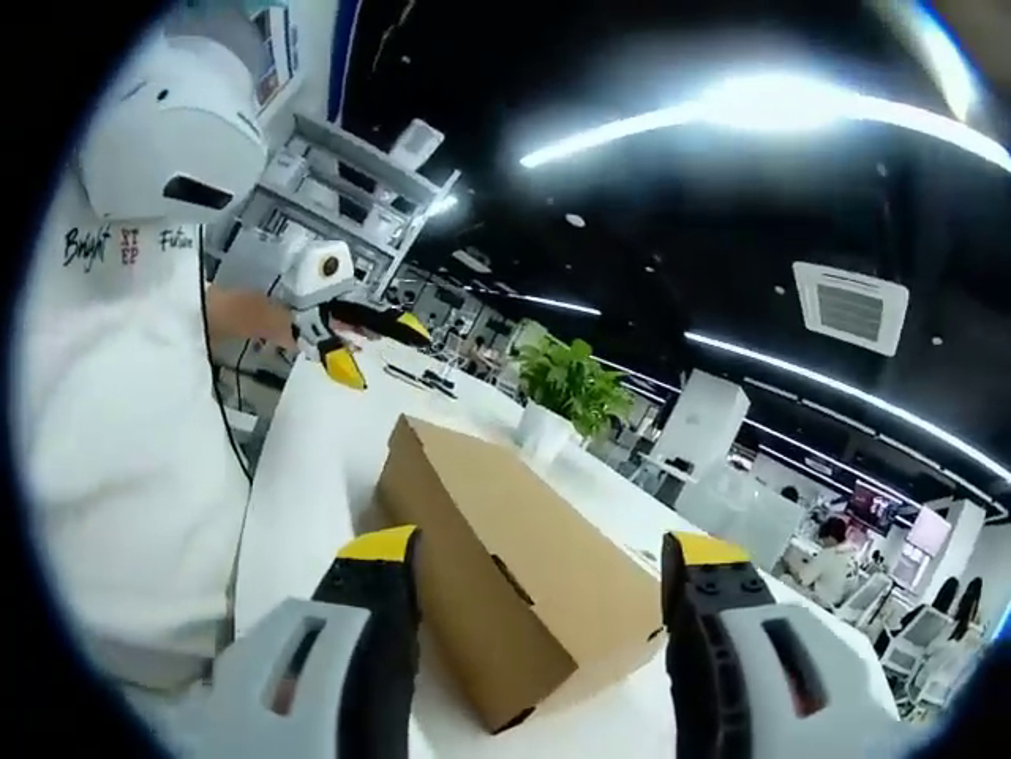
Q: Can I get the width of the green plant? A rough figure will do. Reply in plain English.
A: The true width of the green plant is 175 millimetres.
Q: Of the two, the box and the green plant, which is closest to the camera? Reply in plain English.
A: Of the box and the green plant, the camera is closer to the box.
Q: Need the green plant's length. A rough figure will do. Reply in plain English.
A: Judging from the image, the green plant is about 294 millimetres long.
